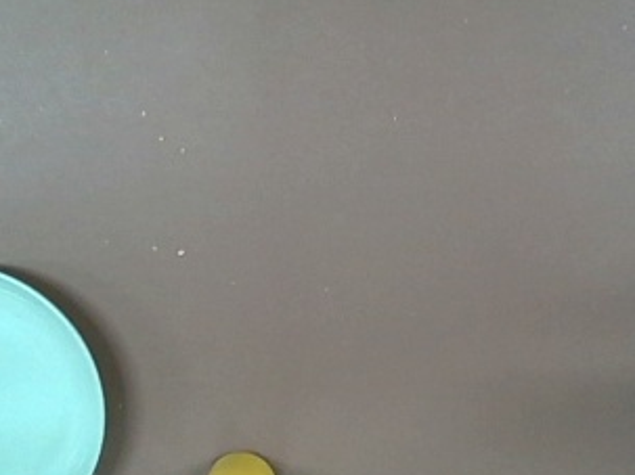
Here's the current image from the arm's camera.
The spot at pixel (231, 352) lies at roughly 22 in from the camera.
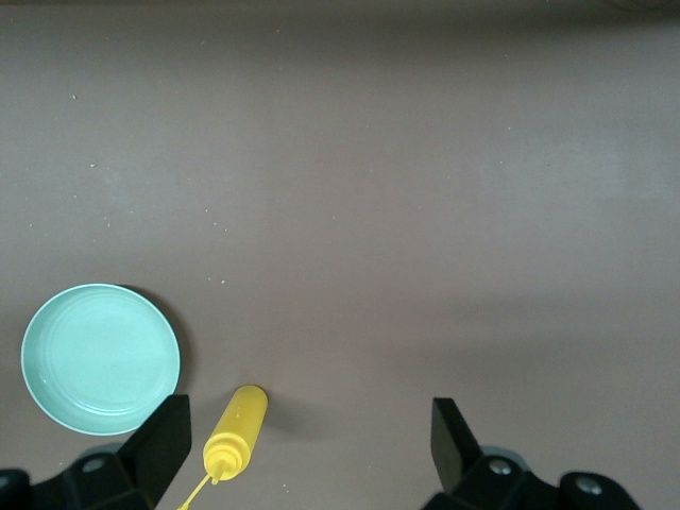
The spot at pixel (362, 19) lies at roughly 21 in from the camera.
